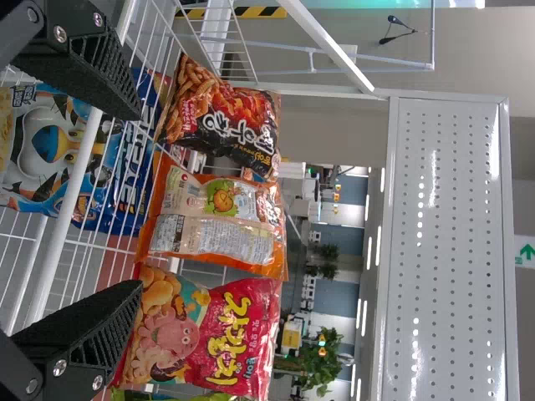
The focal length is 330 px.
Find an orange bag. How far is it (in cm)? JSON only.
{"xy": [223, 220], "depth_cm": 47.9}
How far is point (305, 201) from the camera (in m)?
7.882
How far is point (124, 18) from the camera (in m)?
0.389
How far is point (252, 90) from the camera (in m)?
0.560
